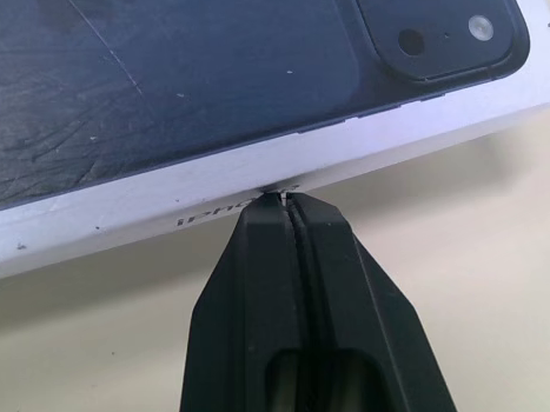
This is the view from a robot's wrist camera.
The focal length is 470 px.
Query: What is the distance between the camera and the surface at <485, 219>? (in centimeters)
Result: 16cm
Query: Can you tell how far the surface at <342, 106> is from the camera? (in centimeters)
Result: 10cm
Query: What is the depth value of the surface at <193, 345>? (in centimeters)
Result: 6cm
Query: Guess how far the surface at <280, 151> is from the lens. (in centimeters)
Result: 9cm
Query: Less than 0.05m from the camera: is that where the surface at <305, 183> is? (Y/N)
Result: N
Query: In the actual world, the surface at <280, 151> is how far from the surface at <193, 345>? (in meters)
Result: 0.04m
